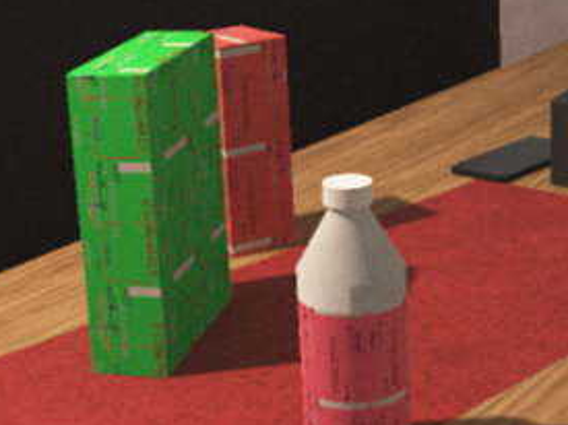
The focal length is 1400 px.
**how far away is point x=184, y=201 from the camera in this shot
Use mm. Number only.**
1045

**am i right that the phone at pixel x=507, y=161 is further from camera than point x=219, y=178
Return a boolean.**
true

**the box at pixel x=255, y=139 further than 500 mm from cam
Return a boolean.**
true

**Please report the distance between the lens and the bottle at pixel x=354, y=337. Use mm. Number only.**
841

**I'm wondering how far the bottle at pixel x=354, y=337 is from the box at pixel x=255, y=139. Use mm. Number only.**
432

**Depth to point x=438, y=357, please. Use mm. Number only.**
1029

